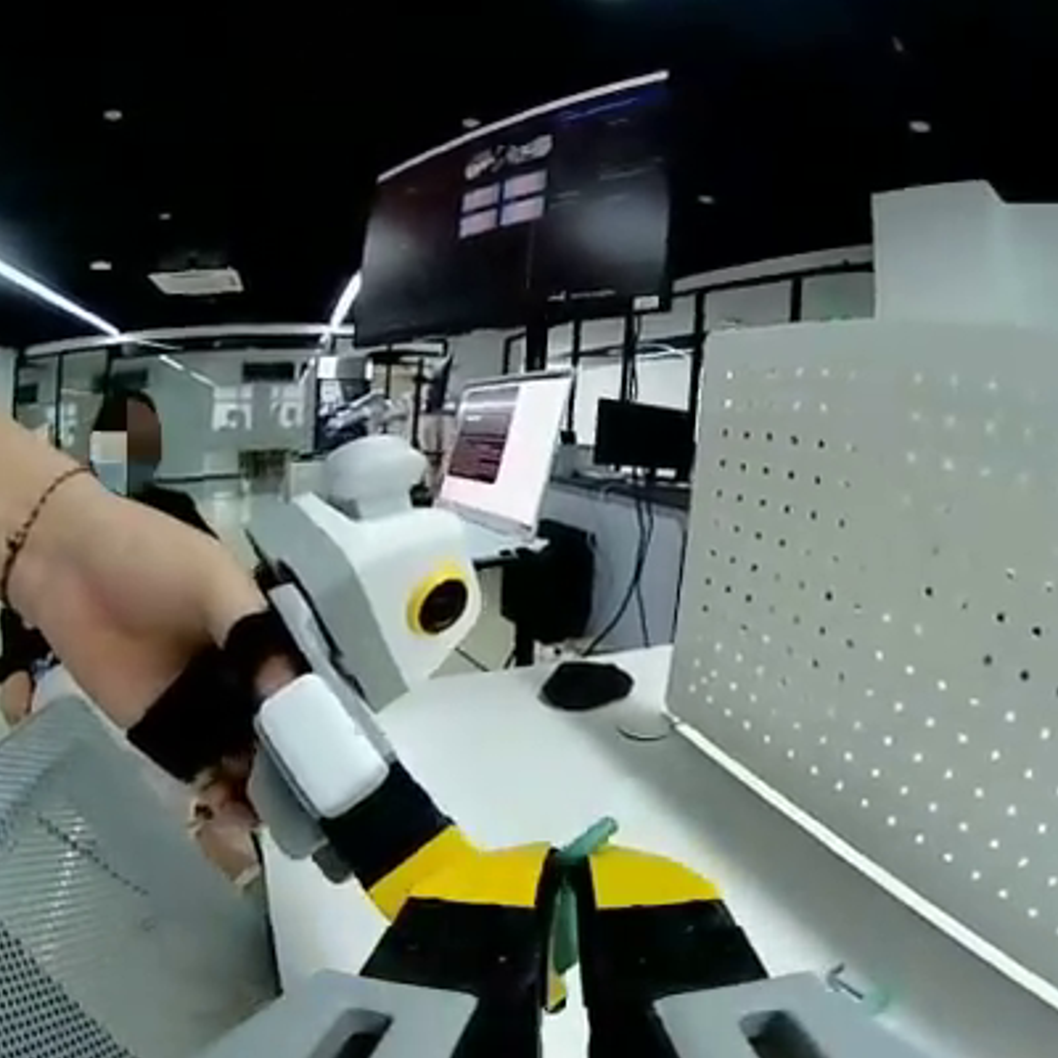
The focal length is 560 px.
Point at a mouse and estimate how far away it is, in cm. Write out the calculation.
Location: (585, 686)
Edge pixels: (540, 687), (630, 687)
Apparent span = 630 − 540 = 90 px
Physical span ≈ 9.7 cm
Depth = focal length × physical span ÷ apparent span = 560 × 9.7 ÷ 90 = 60.4 cm
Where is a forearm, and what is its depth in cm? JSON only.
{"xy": [75, 554], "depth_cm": 14.6}
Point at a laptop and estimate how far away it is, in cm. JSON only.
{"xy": [503, 445], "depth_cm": 84.0}
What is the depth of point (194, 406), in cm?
452.8
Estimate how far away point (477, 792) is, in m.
0.416
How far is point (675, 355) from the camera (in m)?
4.679
